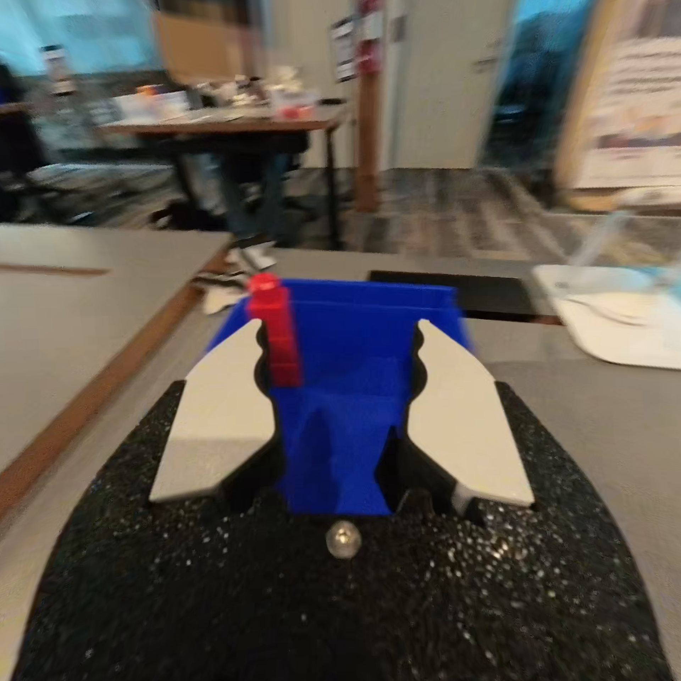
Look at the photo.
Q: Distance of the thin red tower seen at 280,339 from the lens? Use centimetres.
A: 27.8
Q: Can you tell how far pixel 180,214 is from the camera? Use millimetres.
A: 2206
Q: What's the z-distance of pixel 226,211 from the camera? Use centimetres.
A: 180.4
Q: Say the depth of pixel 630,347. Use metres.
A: 0.354
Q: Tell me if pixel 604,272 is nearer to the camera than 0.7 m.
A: yes
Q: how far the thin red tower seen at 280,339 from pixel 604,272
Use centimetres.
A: 54.1
